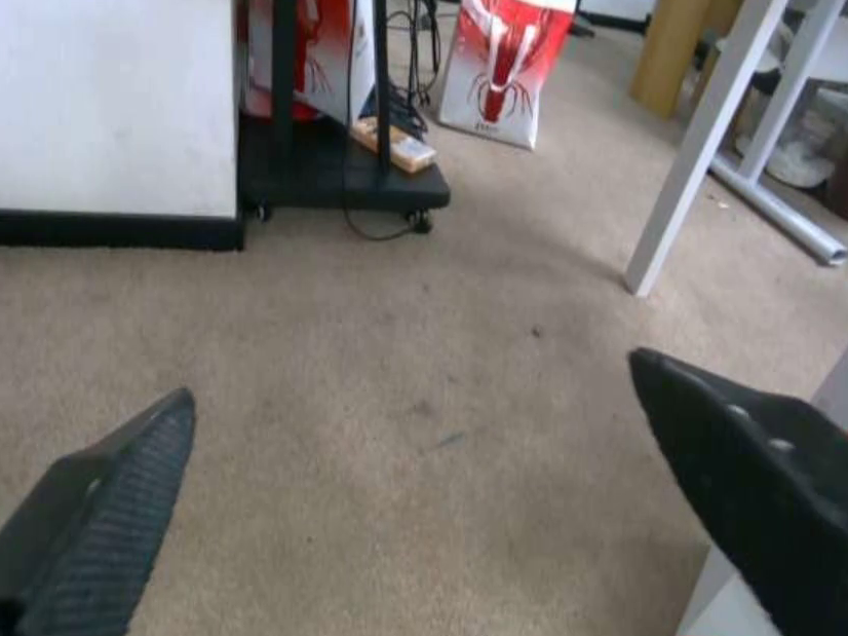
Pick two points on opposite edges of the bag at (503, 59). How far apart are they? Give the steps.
Real size ≈ 26.4 cm
Endpoints: (452, 45), (549, 72)
Apparent size = √((549 - 452)² + (72 - 45)²) = 101 px
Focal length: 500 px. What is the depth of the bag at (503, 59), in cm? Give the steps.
Depth = focal length · real size / apparent size = 500 · 26.4 / 101 = 130.7 cm
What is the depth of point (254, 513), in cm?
56.6
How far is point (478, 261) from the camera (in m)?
0.994
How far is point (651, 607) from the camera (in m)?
0.566
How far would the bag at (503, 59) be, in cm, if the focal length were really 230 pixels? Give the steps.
Depth = focal length · real size / apparent size = 230 · 26.4 / 101 = 60.1 cm
